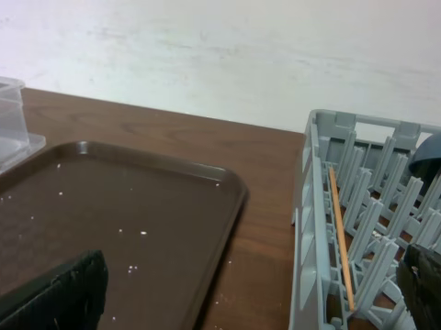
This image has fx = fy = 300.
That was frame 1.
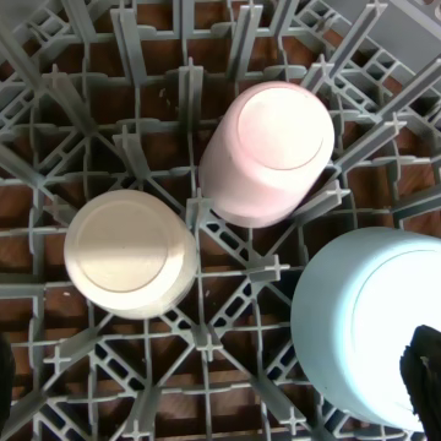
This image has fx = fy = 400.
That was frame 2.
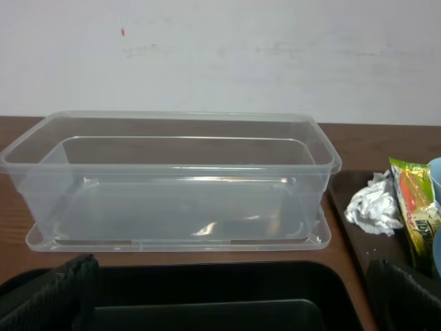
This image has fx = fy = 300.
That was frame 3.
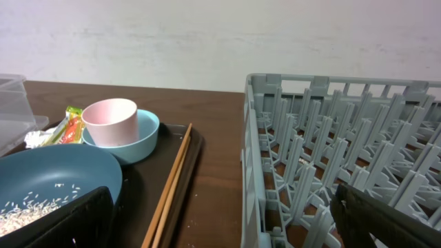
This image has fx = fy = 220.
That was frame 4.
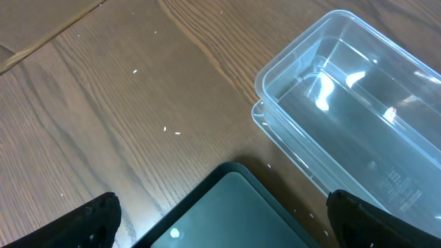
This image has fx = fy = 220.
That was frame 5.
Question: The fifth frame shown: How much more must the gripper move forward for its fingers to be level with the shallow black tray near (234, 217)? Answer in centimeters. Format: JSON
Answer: {"value_cm": 13.6}

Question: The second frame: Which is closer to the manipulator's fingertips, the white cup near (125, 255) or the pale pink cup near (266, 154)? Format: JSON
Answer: {"value": "white cup"}

